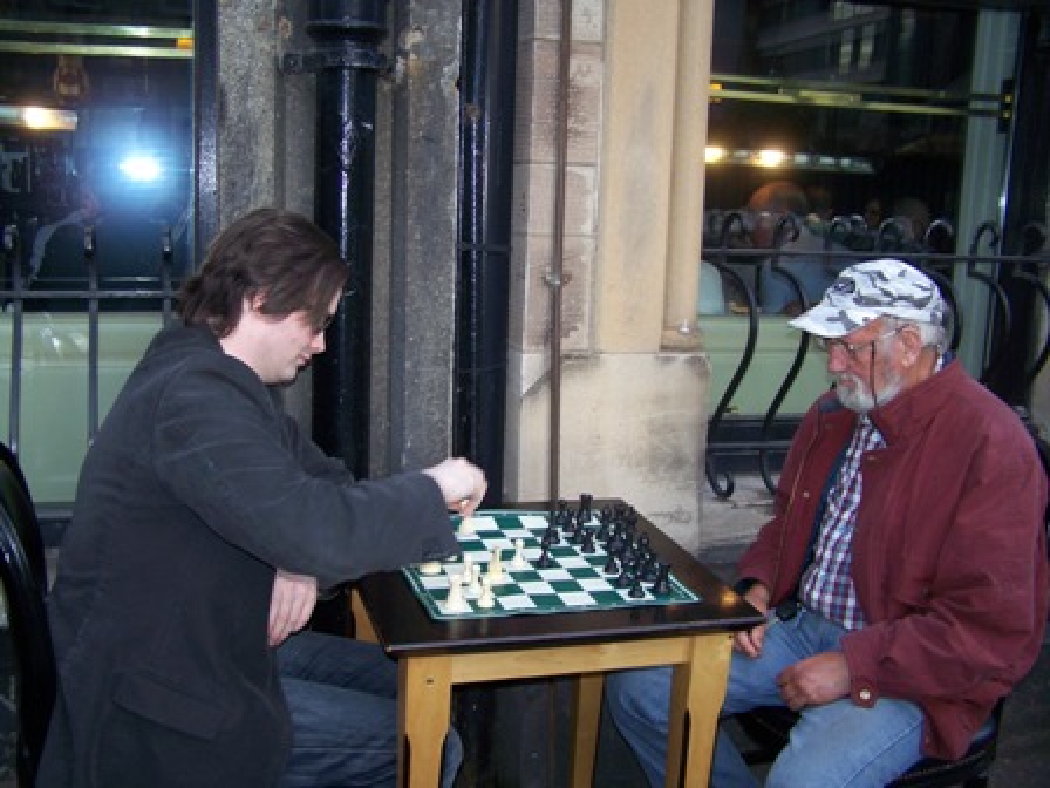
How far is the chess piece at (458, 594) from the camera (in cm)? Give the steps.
Edge pixels: (450, 576), (462, 613)
Physical size ~ 8.1 cm
Apparent size = sqrt((462 - 450)**2 + (613 - 576)**2) = 39 px
Focal length ~ 1110 px
Distance = focal length * physical size / apparent size = 1110 * 8.1 / 39 = 230.5 cm
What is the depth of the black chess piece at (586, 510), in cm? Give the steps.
Edge pixels: (586, 493), (584, 523)
Physical size ~ 7.7 cm
Apparent size = sqrt((586 - 584)**2 + (523 - 493)**2) = 30 px
Distance = focal length * physical size / apparent size = 1110 * 7.7 / 30 = 284.9 cm
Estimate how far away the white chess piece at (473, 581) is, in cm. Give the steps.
Edge pixels: (476, 563), (471, 597)
Physical size ~ 7.3 cm
Apparent size = sqrt((476 - 471)**2 + (597 - 563)**2) = 34 px
Distance = focal length * physical size / apparent size = 1110 * 7.3 / 34 = 238.3 cm
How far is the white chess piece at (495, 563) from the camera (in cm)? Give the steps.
Edge pixels: (495, 546), (495, 583)
Physical size ~ 8.1 cm
Apparent size = 583 - 546 = 37 px
Distance = focal length * physical size / apparent size = 1110 * 8.1 / 37 = 243.0 cm
